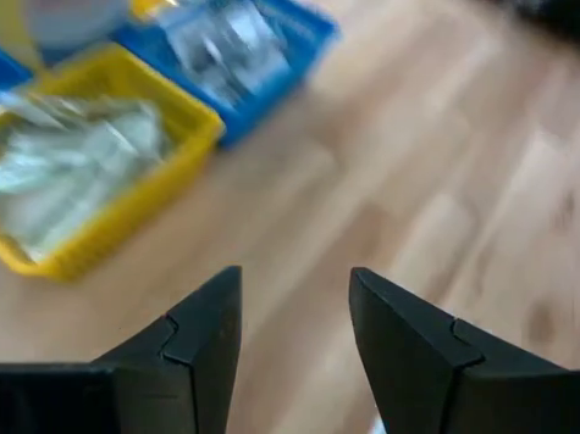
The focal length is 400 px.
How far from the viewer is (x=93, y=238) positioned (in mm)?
222

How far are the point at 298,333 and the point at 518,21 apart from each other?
20.46 inches

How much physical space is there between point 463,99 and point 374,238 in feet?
0.698

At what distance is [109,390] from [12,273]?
265mm

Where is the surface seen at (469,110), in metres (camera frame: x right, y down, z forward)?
(0.182, -0.109, 0.417)

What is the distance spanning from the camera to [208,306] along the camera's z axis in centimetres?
7.8

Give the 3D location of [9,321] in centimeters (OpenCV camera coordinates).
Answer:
(-17.0, 6.3, 22.5)

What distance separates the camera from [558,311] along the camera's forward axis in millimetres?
306

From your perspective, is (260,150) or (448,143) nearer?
(260,150)

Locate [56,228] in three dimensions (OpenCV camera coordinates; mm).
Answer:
(-136, 7, 220)

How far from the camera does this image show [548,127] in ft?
1.394

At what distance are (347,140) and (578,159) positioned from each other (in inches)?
9.22

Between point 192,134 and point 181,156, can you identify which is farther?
point 192,134

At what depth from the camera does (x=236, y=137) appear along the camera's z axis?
30.7 centimetres

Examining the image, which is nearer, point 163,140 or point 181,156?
point 181,156

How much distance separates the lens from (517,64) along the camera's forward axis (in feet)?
1.571

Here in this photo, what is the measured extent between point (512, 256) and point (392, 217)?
0.326ft

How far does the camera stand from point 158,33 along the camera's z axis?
31.0 centimetres

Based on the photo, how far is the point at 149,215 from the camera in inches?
10.75

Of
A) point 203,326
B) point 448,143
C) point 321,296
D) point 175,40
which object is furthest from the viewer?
point 448,143

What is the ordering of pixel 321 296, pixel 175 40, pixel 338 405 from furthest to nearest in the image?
pixel 175 40 > pixel 321 296 > pixel 338 405

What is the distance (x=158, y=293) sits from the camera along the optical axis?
0.830 ft

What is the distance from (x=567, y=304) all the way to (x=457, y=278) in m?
0.086
